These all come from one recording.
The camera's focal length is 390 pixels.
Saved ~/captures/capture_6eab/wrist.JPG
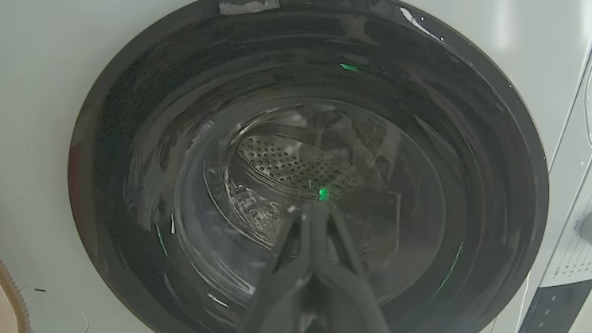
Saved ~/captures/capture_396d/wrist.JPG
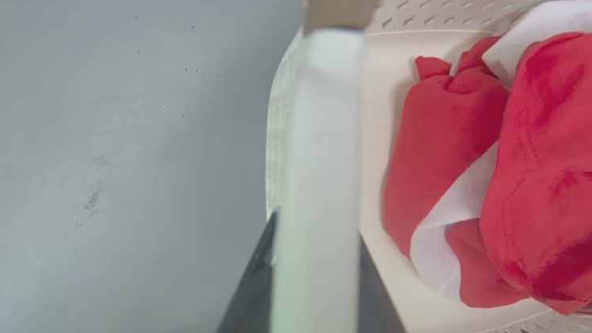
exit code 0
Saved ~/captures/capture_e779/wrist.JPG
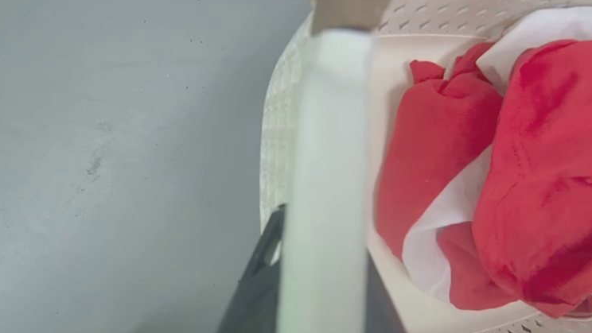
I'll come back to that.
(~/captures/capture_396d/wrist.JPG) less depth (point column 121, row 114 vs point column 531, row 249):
point column 531, row 249
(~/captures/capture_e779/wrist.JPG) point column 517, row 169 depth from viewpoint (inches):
7.7
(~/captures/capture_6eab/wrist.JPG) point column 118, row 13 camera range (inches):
14.3
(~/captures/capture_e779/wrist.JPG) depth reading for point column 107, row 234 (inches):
16.5
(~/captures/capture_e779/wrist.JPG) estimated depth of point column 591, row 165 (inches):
7.6
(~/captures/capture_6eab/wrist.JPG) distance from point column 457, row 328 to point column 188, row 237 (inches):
13.6
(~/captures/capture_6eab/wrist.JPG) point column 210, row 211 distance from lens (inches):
19.5
